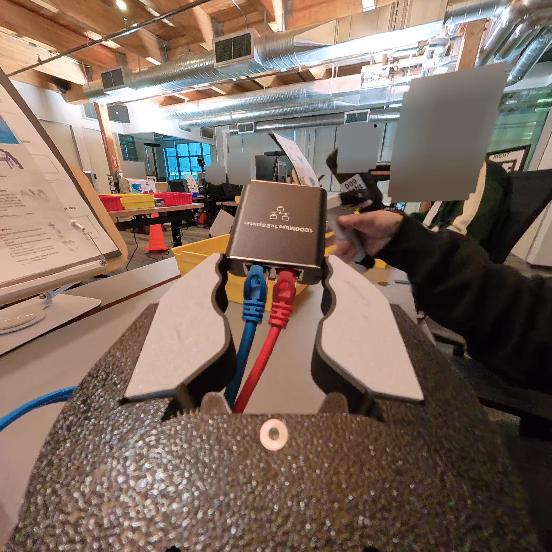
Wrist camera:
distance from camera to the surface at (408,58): 3.98 m
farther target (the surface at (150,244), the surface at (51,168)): the surface at (150,244)
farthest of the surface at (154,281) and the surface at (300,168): the surface at (300,168)
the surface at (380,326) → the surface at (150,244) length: 3.80 m
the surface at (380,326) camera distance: 0.08 m
